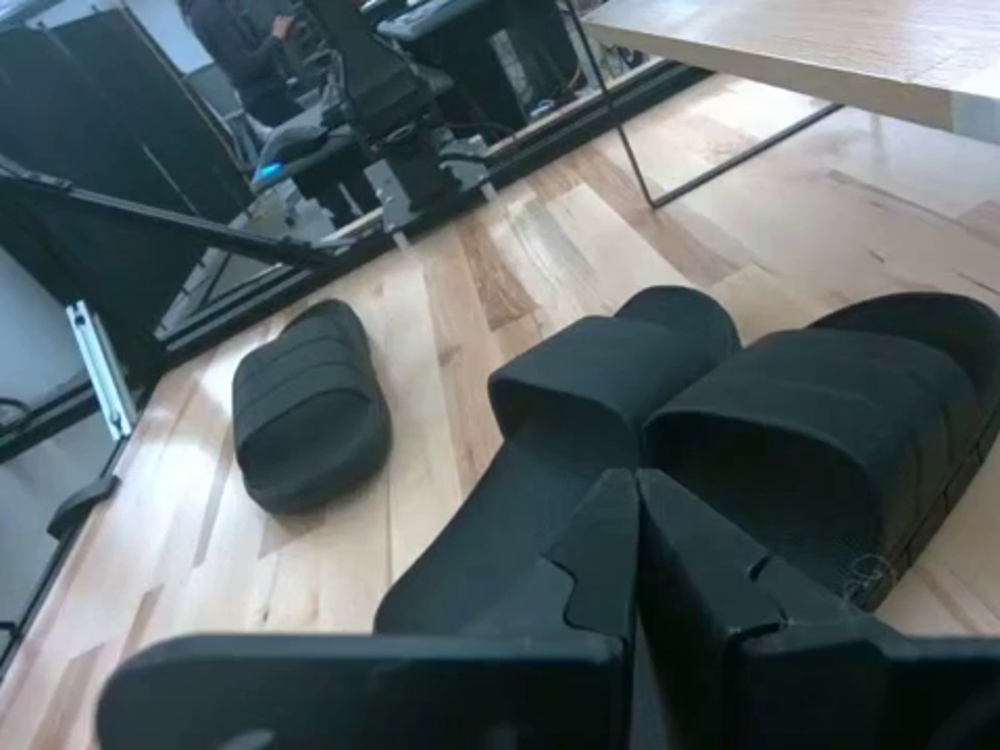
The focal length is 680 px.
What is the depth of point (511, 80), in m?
1.090
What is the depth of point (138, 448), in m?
0.613
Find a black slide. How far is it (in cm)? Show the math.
Position in the image: (309, 403)
Edges: (233, 430), (379, 387)
Apparent size = √((379 − 233)² + (430 − 387)²) = 152 px
True size ≈ 9.5 cm
Depth = focal length × true size / apparent size = 680 × 9.5 / 152 = 42.5 cm
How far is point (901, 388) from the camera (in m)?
0.222
